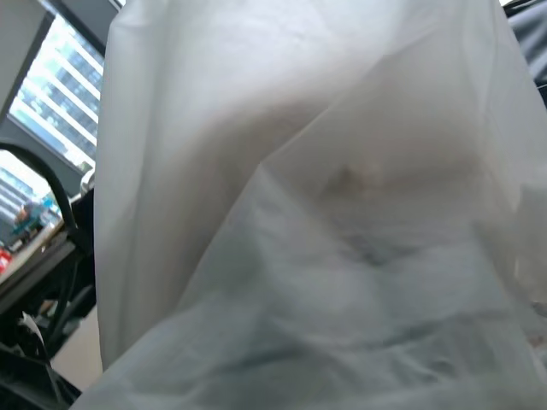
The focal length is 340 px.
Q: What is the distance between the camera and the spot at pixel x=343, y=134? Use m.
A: 0.095
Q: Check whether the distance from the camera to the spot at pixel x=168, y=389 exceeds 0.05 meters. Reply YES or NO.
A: YES
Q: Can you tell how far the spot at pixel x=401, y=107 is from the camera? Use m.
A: 0.096
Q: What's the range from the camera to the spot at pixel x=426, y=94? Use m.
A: 0.100
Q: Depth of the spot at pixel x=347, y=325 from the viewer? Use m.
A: 0.082
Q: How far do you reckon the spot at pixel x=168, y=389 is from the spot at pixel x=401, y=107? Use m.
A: 0.094
